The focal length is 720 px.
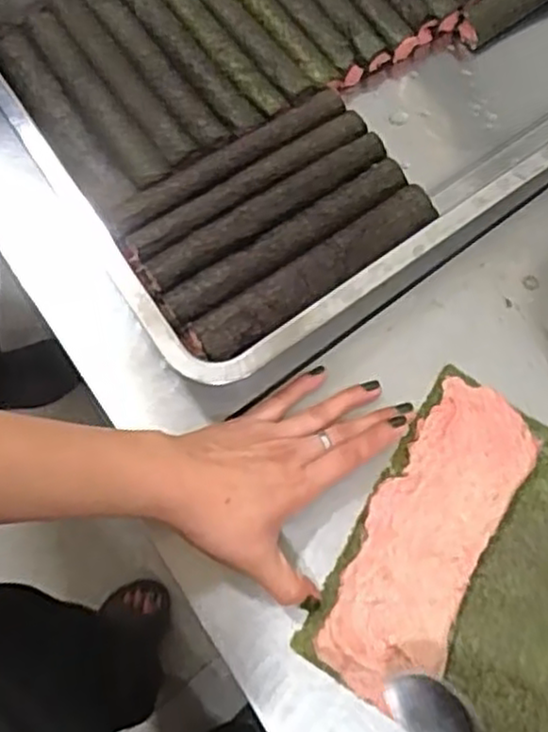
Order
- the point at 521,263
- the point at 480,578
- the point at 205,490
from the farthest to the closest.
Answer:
the point at 521,263, the point at 480,578, the point at 205,490

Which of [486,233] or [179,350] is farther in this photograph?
[486,233]

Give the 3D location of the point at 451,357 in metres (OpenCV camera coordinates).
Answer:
(0.124, -0.008, 0.502)

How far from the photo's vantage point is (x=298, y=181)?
1.687ft

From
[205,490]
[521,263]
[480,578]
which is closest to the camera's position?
[205,490]

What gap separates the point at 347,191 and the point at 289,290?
0.298 ft

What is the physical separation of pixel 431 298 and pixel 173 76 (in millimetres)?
266

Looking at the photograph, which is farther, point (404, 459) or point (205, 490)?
point (404, 459)

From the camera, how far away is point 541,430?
48.3 centimetres

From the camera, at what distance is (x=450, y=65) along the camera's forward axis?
57.2 centimetres

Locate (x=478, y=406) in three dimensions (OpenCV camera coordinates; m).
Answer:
(0.137, 0.024, 0.488)

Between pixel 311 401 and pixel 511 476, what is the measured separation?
13.5 cm

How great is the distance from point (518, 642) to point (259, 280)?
0.893ft

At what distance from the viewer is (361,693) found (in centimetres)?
45.3

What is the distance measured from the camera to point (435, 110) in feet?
1.838

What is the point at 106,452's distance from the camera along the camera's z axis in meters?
0.402

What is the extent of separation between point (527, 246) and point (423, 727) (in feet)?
1.046

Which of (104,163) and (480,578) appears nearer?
(480,578)

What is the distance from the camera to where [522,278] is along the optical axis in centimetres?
52.0

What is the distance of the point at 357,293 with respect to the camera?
469 mm

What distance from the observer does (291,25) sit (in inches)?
21.63

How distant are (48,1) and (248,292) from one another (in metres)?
0.308

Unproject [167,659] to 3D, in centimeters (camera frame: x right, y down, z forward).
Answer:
(-15.7, 42.8, 119.4)
